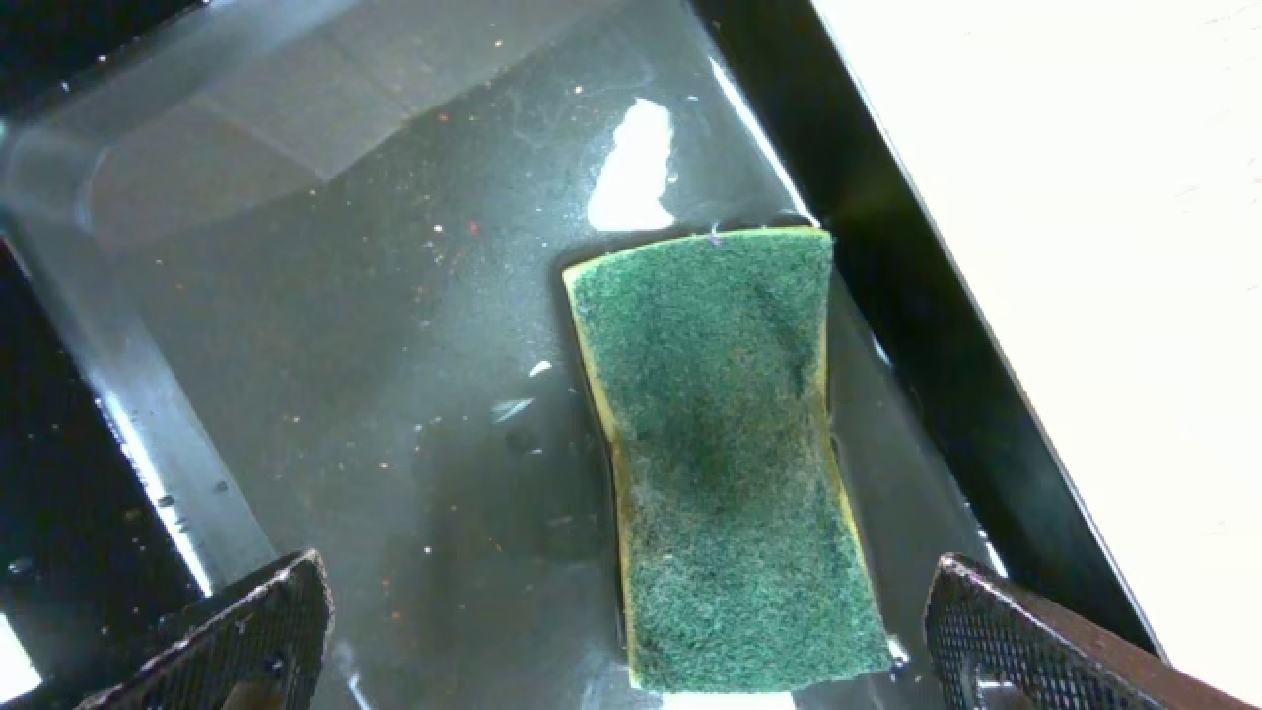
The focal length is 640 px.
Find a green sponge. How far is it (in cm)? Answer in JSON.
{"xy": [699, 308], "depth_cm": 12.4}
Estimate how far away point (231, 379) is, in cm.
15.6
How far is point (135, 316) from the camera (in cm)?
15.6
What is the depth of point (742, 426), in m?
0.125
